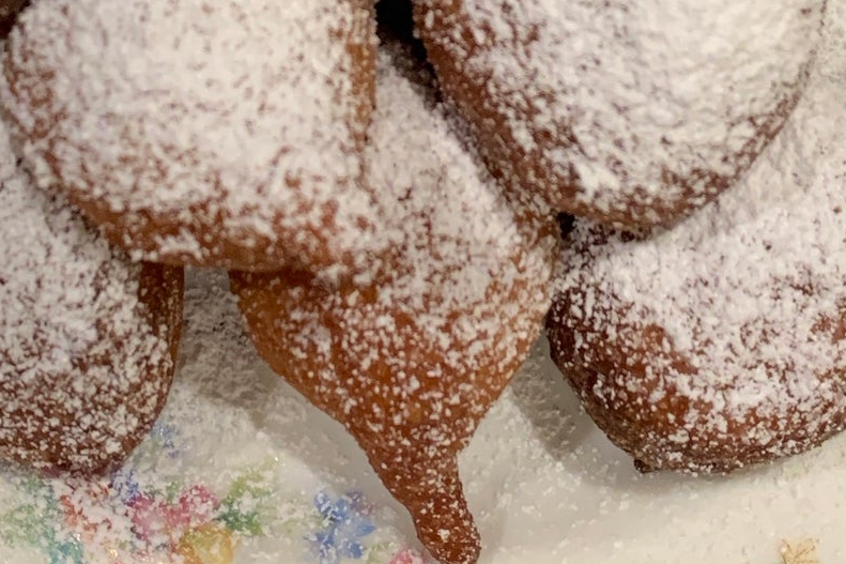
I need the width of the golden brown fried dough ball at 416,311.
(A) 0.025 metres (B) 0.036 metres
(B) 0.036 metres
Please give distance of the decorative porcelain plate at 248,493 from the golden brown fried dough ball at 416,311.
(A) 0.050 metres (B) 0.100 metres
(A) 0.050 metres
